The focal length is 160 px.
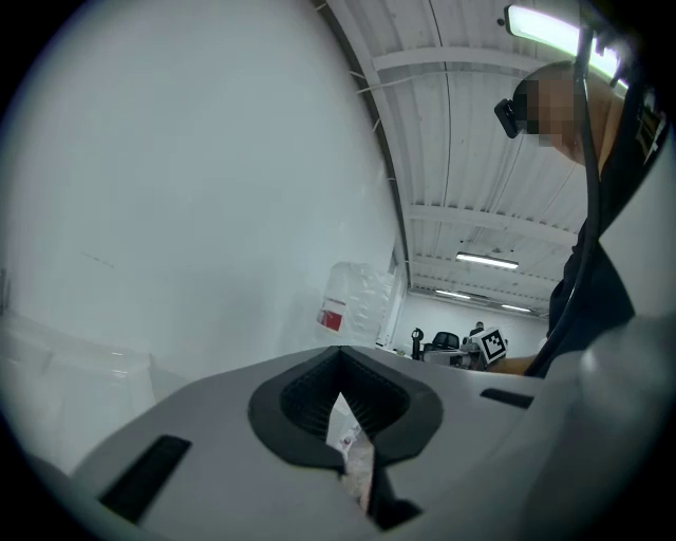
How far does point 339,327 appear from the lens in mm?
519

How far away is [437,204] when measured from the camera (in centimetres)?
208.1

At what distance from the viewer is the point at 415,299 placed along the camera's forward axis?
5.319 meters

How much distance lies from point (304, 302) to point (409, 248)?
310.1 cm

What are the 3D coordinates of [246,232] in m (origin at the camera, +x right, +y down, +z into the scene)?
(-0.317, -0.126, 0.501)

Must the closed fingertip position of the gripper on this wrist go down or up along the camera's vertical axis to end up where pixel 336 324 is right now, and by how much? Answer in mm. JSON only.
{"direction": "down", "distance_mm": 136}

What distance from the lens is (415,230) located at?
2913mm

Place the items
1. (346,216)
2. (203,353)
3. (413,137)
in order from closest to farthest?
(203,353) → (346,216) → (413,137)

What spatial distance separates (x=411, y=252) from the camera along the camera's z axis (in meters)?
3.477

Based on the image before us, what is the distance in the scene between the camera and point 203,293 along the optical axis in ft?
1.316

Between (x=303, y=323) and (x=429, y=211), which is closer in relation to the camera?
(x=303, y=323)

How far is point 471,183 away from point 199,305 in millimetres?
2618

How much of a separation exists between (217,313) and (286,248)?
372 mm

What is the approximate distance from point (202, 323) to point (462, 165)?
2.464 metres

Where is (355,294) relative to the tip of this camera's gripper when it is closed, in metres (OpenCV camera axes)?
(0.050, 0.032, 0.427)

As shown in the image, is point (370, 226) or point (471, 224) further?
point (471, 224)

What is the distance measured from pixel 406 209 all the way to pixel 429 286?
11.763 ft

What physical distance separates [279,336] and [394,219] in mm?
2283

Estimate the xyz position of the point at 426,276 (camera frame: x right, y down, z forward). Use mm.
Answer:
(2925, 233, 4916)

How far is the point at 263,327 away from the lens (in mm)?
618

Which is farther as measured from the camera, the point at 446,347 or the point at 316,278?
the point at 446,347

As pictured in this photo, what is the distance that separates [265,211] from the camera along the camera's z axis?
1.799 feet

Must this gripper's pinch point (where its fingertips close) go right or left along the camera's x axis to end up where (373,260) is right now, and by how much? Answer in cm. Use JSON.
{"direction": "right", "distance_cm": 37.4}

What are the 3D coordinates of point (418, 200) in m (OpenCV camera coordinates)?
(1.222, -1.052, 2.163)

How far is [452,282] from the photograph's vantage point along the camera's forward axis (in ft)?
14.876

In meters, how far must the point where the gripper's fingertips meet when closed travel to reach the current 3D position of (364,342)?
0.484

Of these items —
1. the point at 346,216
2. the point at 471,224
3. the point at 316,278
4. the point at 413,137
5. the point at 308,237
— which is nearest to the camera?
the point at 308,237
